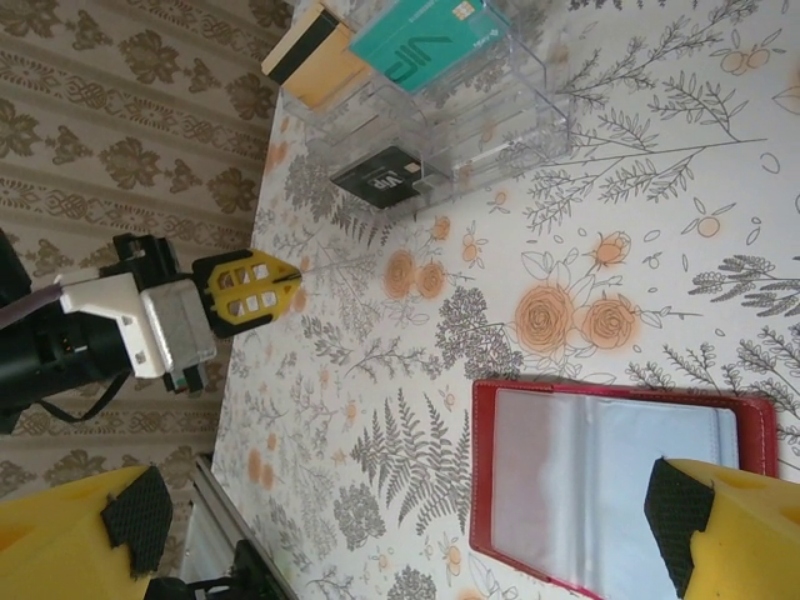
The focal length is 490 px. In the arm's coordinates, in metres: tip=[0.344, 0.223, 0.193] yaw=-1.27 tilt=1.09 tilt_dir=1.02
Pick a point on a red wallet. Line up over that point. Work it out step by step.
Red wallet: pixel (756, 436)
Going straight down, the gripper lands at: (734, 456)
Gap right in the image ≈ 0.007 m
Gap up in the image ≈ 0.007 m
Image right, in the arm's axes = (cos(yaw), sin(yaw)) = (cos(-1.27), sin(-1.27)) = (0.296, -0.955)
Image up, in the arm's axes = (-sin(yaw), cos(yaw)) = (0.955, 0.296)
Move = gap right × image right + gap up × image up = 0.007 × (0.296, -0.955) + 0.007 × (0.955, 0.296) = (0.009, -0.005) m
Target = tip + move = (0.344, 0.223) + (0.009, -0.005) = (0.353, 0.218) m
Distance to move = √(0.009² + (-0.005)²) = 0.010 m
Lined up before the move (within 0.02 m)? 0.010 < 0.02, so yes
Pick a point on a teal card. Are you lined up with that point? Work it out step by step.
Teal card: pixel (418, 38)
Going straight down, the gripper lands at: (734, 456)
Gap right in the image ≈ -0.096 m
Gap up in the image ≈ 0.239 m
Image right, in the arm's axes = (cos(yaw), sin(yaw)) = (cos(-1.27), sin(-1.27)) = (0.296, -0.955)
Image up, in the arm's axes = (-sin(yaw), cos(yaw)) = (0.955, 0.296)
Move = gap right × image right + gap up × image up = -0.096 × (0.296, -0.955) + 0.239 × (0.955, 0.296) = (0.200, 0.162) m
Target = tip + move = (0.344, 0.223) + (0.200, 0.162) = (0.544, 0.385) m
Distance to move = √(0.200² + 0.162²) = 0.257 m
Lined up (within 0.02 m)? 0.257 ≥ 0.02, so no
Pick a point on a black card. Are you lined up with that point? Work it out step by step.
Black card: pixel (381, 178)
Going straight down, the gripper lands at: (734, 456)
Gap right in the image ≈ -0.193 m
Gap up in the image ≈ 0.207 m
Image right, in the arm's axes = (cos(yaw), sin(yaw)) = (cos(-1.27), sin(-1.27)) = (0.296, -0.955)
Image up, in the arm's axes = (-sin(yaw), cos(yaw)) = (0.955, 0.296)
Move = gap right × image right + gap up × image up = -0.193 × (0.296, -0.955) + 0.207 × (0.955, 0.296) = (0.141, 0.246) m
Target = tip + move = (0.344, 0.223) + (0.141, 0.246) = (0.485, 0.469) m
Distance to move = √(0.141² + 0.246²) = 0.284 m
Lined up (within 0.02 m)? 0.284 ≥ 0.02, so no
